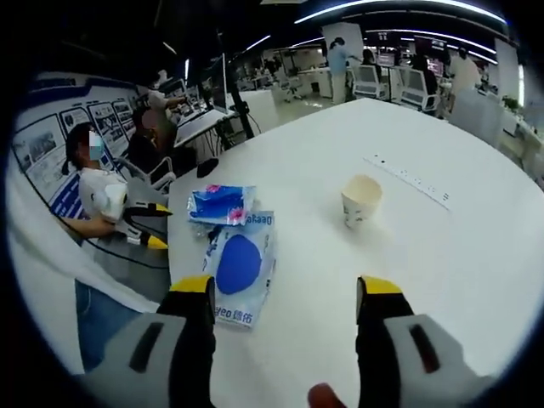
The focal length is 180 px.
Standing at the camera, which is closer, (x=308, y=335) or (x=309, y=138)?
(x=308, y=335)

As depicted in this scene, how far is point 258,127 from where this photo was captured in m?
2.075

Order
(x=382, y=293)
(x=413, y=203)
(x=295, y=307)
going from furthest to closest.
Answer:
(x=413, y=203) → (x=295, y=307) → (x=382, y=293)

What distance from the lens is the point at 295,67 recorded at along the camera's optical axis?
429.5cm

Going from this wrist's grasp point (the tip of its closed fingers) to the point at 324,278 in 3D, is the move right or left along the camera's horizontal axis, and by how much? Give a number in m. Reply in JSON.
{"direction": "right", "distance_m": 0.055}

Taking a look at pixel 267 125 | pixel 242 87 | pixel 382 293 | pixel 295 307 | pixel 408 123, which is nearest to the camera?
pixel 382 293

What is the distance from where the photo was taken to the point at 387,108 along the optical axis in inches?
28.77

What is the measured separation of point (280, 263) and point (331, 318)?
0.415 ft

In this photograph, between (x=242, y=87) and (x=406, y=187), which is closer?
(x=406, y=187)

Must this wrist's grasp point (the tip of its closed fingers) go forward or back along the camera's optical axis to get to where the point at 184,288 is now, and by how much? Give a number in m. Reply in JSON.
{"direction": "back", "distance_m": 0.043}

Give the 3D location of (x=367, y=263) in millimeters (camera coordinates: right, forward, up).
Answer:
(137, 251, -104)

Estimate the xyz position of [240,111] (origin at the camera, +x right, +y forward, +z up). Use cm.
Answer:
(-19.6, 75.5, 40.9)

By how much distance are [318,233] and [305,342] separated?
0.192 m

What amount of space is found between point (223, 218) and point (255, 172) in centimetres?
23.6

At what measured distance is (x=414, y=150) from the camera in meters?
0.427

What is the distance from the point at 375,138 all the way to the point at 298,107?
3.589 metres

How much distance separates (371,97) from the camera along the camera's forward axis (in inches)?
89.54

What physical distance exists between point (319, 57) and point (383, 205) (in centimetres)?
562.9

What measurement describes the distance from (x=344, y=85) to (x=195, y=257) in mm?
3868

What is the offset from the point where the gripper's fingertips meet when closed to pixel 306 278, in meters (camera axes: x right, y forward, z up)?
(0.027, 0.135, -0.071)

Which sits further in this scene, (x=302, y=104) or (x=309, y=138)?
(x=302, y=104)

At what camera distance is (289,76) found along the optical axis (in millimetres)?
4423

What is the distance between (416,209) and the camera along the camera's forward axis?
0.291 m

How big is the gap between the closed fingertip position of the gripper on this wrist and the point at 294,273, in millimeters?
161

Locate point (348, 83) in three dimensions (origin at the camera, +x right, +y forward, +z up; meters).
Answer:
(1.355, 2.946, 2.367)

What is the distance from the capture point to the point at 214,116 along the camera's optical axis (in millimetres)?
659

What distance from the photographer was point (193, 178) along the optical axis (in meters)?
0.622
